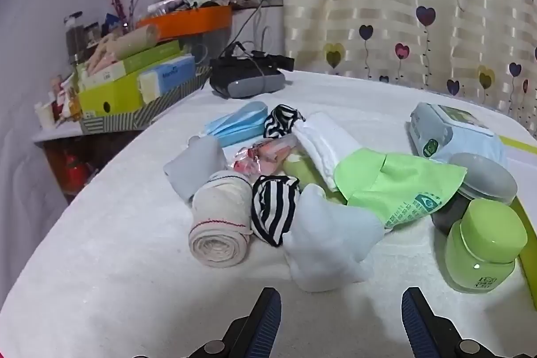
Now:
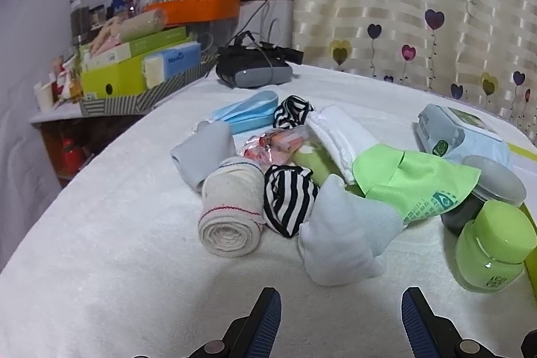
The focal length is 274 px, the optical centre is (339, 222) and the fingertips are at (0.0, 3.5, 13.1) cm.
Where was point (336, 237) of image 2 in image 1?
[315, 246]
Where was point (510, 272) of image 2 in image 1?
[500, 272]
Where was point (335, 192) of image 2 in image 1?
[314, 202]
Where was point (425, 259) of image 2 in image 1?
[414, 261]
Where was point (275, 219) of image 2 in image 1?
[263, 229]
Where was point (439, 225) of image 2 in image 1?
[429, 225]
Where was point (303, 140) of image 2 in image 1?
[290, 149]
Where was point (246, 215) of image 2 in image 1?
[232, 227]
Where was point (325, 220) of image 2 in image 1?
[304, 230]
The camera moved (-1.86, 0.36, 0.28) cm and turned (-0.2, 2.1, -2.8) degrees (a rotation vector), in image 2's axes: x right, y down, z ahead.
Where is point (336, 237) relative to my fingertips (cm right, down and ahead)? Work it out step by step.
In image 1: (315, 246)
Lens distortion: small
With the camera's turn undone = (315, 246) rotated by (0.2, -2.1, 2.8) degrees = (304, 244)
Parallax in x = 304 - 336 = -32 px
Pixels from centre = 304 - 339 = -35 px
Depth = (focal length * move right - pixels from centre * move ahead) / parallax = (274 * (-1.86) - (-35) * 0.28) / (-32) = (-509.64 - (-9.8)) / (-32) = -499.84 / (-32) = 15.6 cm
Right of the camera = (x - centre x) * depth / focal length = (336 - 339) * 15.6 / 274 = -0.2 cm
Down from the camera = (y - centre y) * depth / focal length = (237 - 222) * 15.6 / 274 = 0.9 cm
Offset = (right, down, depth) - fingertips = (-0.2, 0.9, 15.6) - (0.0, 3.5, 13.1) = (-0.2, -2.6, 2.5) cm
Between the fingers? no
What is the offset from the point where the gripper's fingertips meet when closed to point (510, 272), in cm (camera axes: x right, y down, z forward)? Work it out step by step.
In image 1: (500, 272)
Lens distortion: too large to triangulate
Estimated depth ≈ 17.1 cm
Right of the camera ≈ 12.6 cm
Down from the camera ≈ 3.6 cm
Offset = (right, down, depth) - fingertips = (12.6, 3.6, 17.1) - (0.0, 3.5, 13.1) = (12.6, 0.1, 4.0) cm
Between the fingers? no
